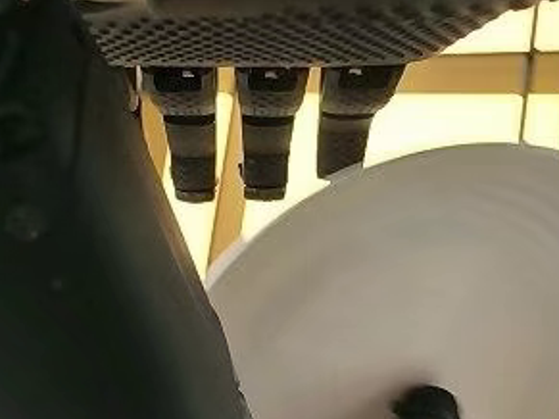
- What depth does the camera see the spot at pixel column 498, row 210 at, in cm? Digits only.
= 17.4
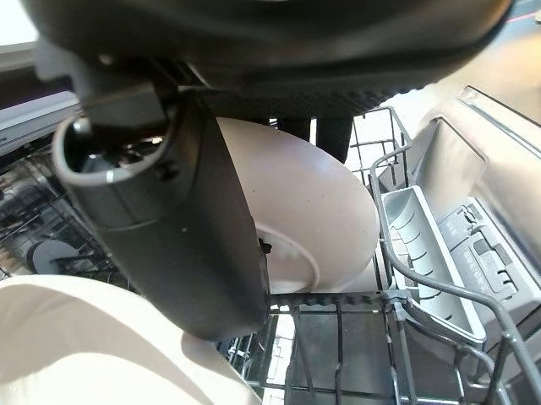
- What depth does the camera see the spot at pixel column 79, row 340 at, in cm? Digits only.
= 14.1
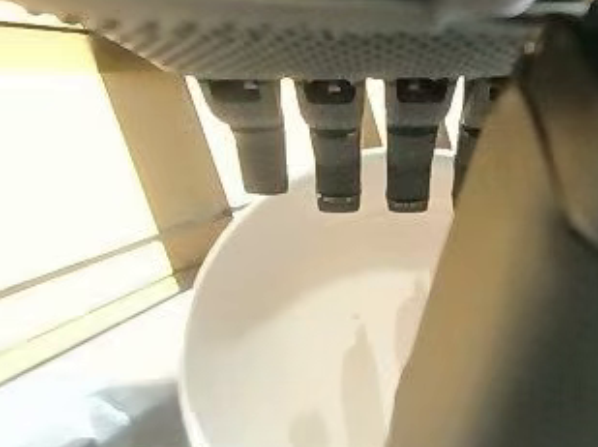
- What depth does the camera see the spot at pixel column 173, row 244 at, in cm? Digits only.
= 80.2
